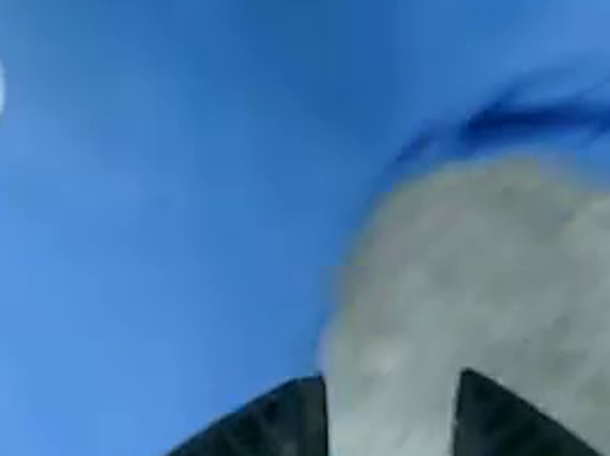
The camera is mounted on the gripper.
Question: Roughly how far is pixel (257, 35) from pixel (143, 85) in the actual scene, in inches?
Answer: 0.8 in.

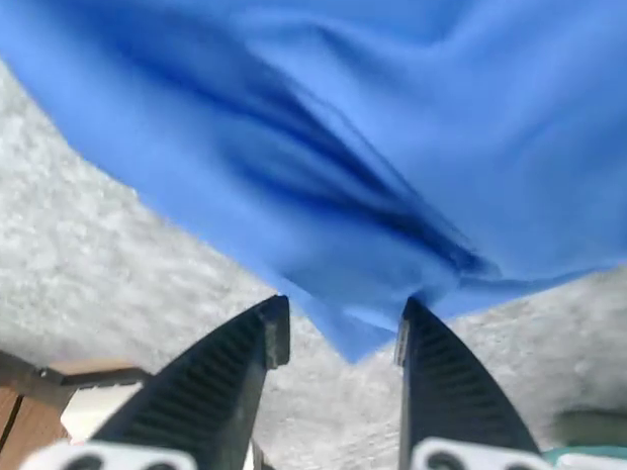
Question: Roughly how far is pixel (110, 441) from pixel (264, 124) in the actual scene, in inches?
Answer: 3.0 in.

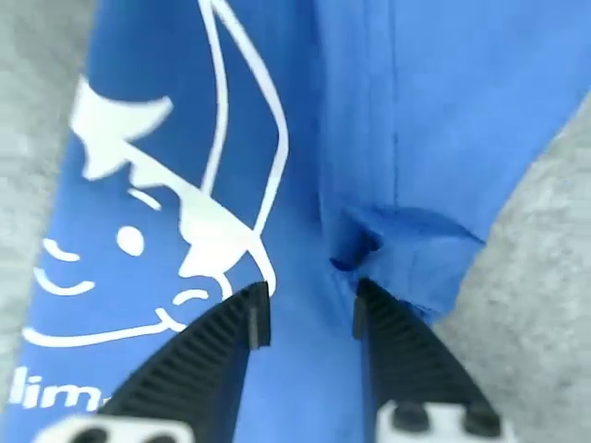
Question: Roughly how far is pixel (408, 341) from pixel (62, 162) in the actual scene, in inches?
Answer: 4.9 in.

